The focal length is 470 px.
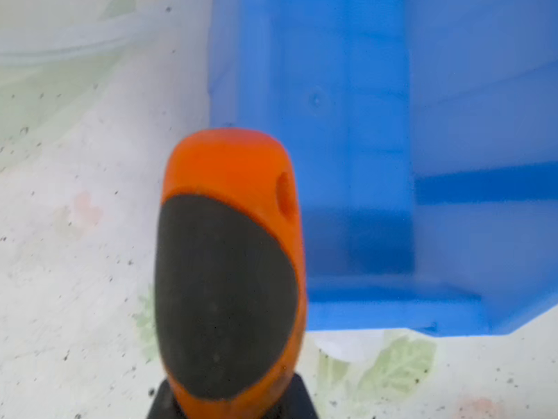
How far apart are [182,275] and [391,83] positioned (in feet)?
0.83

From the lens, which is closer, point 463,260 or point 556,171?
point 556,171

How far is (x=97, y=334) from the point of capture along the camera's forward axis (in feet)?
0.78

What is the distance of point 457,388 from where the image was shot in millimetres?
306

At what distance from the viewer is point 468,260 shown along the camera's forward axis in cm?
25.7

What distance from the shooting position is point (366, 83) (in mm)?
289

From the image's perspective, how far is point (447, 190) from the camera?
26.9 centimetres

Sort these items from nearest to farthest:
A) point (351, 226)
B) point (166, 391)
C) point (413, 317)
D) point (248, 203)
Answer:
point (248, 203) → point (166, 391) → point (413, 317) → point (351, 226)

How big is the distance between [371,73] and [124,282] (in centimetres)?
18.5

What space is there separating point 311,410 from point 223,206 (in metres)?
0.04

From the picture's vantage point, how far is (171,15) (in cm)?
25.1

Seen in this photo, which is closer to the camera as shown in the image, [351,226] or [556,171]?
[556,171]

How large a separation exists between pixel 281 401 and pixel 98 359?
0.587ft

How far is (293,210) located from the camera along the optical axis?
0.08 metres

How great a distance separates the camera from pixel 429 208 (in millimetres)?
283

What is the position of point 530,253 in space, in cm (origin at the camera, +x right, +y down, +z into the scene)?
(11.0, 1.6, 22.4)

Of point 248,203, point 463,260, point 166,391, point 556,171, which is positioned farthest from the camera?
point 463,260

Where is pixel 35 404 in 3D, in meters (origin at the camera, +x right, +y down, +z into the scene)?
(-0.118, 0.086, 0.228)

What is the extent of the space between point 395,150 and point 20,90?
0.22 m

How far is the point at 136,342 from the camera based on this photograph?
24.4 centimetres

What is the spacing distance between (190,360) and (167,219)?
0.065 ft

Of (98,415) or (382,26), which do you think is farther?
(382,26)

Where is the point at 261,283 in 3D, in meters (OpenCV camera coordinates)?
(-0.003, 0.010, 0.073)
